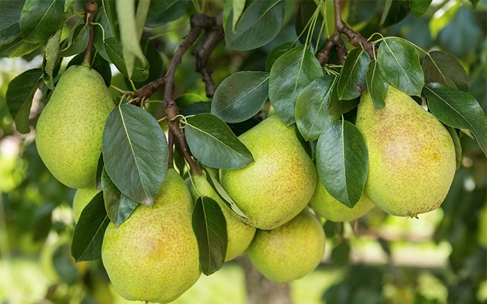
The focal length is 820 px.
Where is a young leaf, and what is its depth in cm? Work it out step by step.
Location: (135, 153)
Edges: (124, 104), (147, 205)
Size in the image = √((147 - 124)² + (205 - 104)²) = 104 px
Actual size ≈ 7.7 cm
Depth = focal length × actual size / size in the image = 820 × 7.7 / 104 = 60.7 cm
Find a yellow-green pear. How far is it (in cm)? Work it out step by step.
Location: (405, 155)
Edges: (388, 86), (423, 212)
Size in the image = √((423 - 388)² + (212 - 86)²) = 131 px
Actual size ≈ 9.6 cm
Depth = focal length × actual size / size in the image = 820 × 9.6 / 131 = 60.1 cm
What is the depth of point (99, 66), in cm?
69.9
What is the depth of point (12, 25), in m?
0.646
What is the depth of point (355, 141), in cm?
60.7
